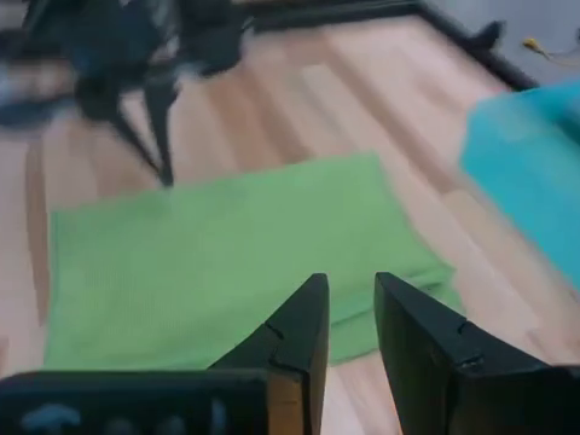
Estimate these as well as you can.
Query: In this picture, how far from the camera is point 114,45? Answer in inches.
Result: Its depth is about 9.6in.
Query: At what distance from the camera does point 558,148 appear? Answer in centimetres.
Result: 44.7cm.
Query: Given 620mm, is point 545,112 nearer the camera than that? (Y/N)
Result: Y
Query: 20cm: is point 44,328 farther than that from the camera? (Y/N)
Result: Y
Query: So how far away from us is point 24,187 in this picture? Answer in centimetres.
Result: Roughly 37.7cm from the viewpoint.
